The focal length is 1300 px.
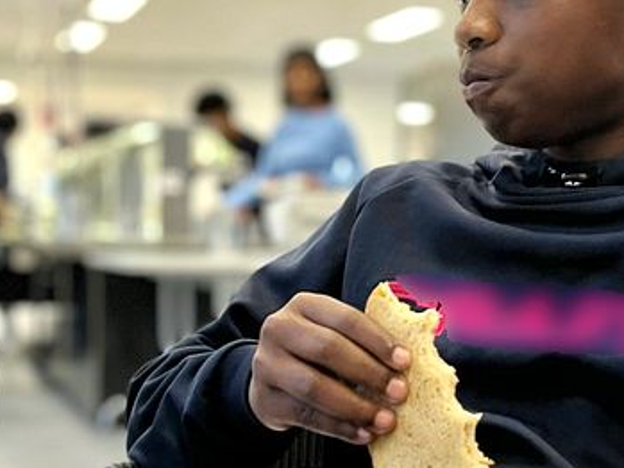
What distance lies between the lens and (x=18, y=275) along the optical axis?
6.60 m

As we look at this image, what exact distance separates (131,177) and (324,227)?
5.59 metres

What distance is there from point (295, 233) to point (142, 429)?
9.81ft

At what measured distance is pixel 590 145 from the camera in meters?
1.11

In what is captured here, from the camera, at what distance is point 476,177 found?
3.89ft

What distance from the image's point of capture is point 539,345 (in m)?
1.00

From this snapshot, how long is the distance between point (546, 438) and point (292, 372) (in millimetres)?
264

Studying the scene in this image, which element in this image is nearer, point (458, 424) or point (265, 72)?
point (458, 424)

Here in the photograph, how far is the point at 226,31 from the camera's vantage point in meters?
13.5

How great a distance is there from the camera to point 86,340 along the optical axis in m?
6.09

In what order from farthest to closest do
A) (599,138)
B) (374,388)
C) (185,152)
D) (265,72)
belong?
(265,72), (185,152), (599,138), (374,388)

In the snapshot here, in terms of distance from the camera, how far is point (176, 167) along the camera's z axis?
5975 mm

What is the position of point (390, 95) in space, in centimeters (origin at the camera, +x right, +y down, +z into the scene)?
(103, -180, 1699)

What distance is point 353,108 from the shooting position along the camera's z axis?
55.4 feet

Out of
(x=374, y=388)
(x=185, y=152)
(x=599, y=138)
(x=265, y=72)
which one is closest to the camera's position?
(x=374, y=388)

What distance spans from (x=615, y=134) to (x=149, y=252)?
401 cm

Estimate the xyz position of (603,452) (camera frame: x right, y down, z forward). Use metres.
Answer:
(0.22, 0.17, 0.97)

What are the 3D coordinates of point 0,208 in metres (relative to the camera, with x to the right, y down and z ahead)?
(-1.42, -0.12, 6.13)

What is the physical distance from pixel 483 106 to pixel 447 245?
0.12 meters

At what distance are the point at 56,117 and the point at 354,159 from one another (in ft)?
21.4

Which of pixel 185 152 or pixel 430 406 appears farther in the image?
pixel 185 152

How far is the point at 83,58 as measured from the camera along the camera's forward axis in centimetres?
1568
